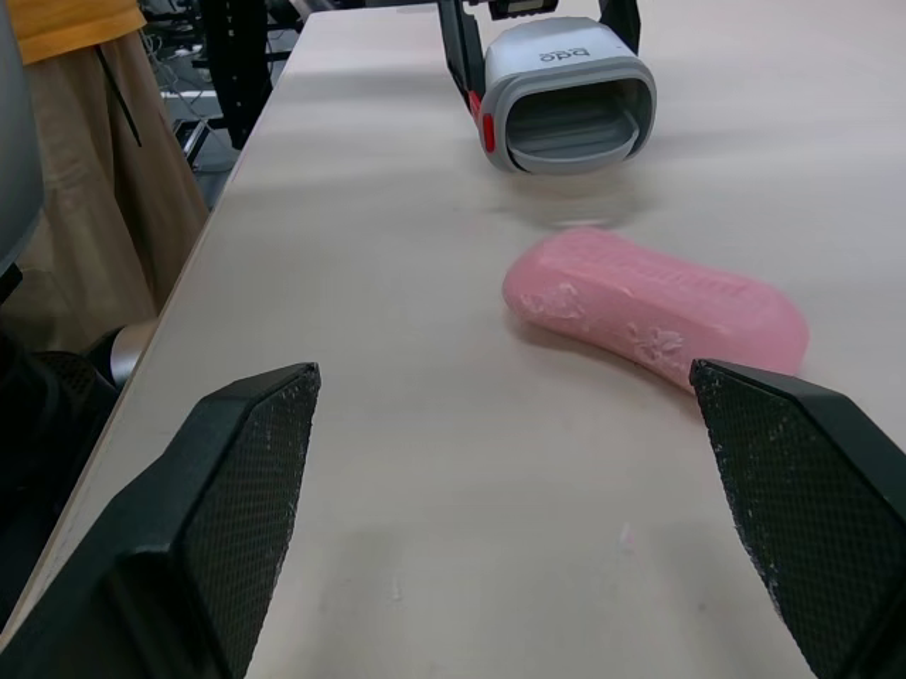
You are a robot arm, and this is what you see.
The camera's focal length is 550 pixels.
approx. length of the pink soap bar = 89 mm
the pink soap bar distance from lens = 157 mm
